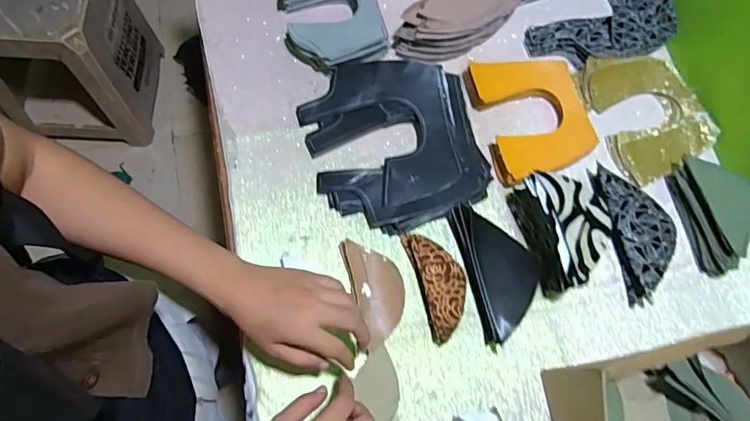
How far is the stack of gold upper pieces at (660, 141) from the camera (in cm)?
59.7
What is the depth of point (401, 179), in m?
0.55
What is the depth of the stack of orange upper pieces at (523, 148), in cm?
58.3
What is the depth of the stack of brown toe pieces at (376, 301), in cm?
52.2
